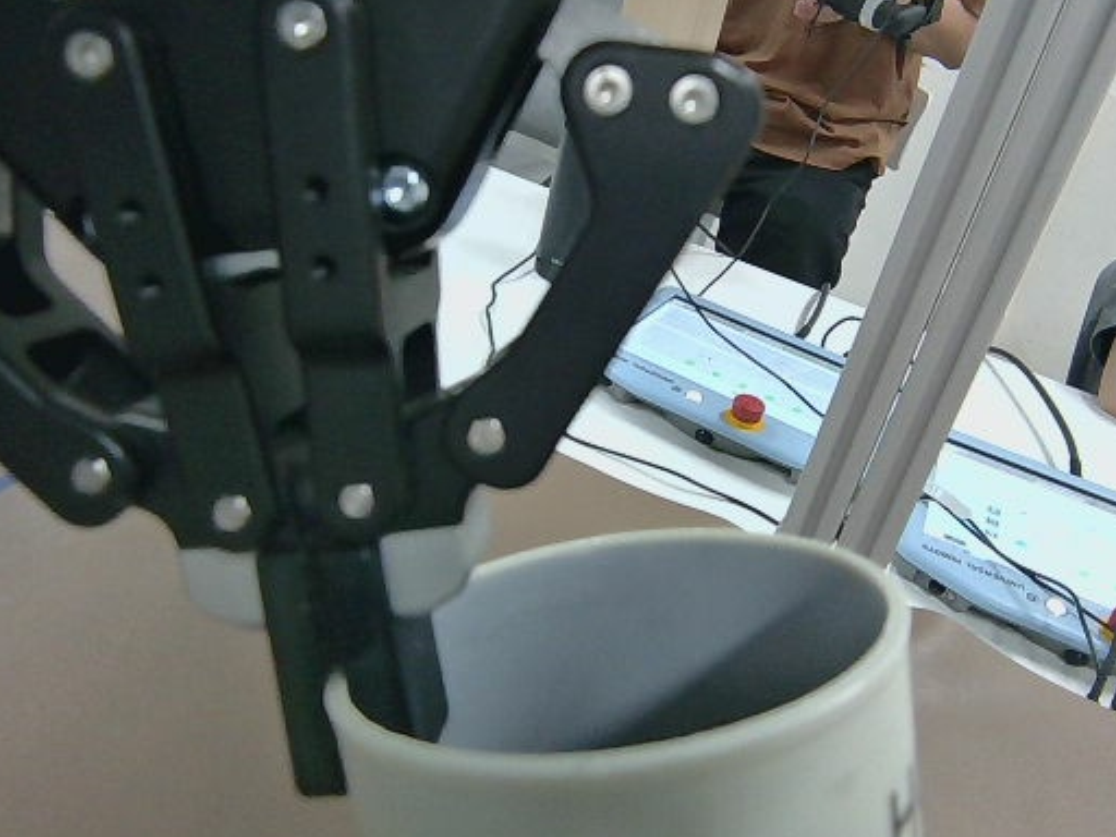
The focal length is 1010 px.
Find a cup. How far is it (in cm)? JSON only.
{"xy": [652, 750], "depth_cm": 10.5}
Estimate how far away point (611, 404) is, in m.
0.925
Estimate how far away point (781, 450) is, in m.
0.865
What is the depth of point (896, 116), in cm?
155.9
